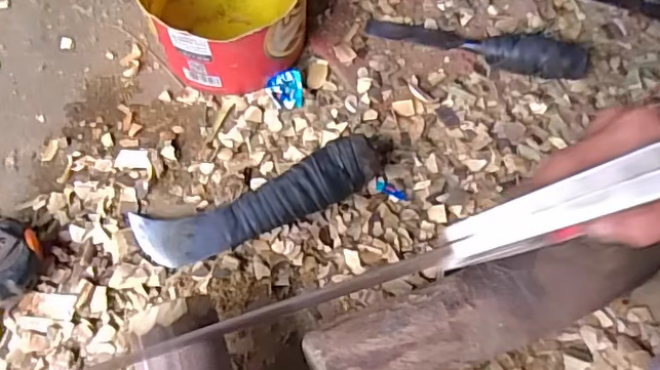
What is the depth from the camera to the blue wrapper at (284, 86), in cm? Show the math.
Opposite edges: (290, 68), (290, 110)
Physical size parallel to the image plane ≈ 3.9 cm
Size in the image = 110 − 68 = 42 px
Focal length ≈ 580 px
Distance from the camera = focal length × physical size / size in the image = 580 × 3.9 / 42 = 53.9 cm
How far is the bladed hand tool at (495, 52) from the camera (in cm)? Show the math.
Opposite edges: (366, 25), (590, 64)
Physical size parallel to the image plane ≈ 21.9 cm
Size in the image = √((590 − 366)² + (64 − 25)²) = 227 px
Distance from the camera = focal length × physical size / size in the image = 580 × 21.9 / 227 = 56.0 cm
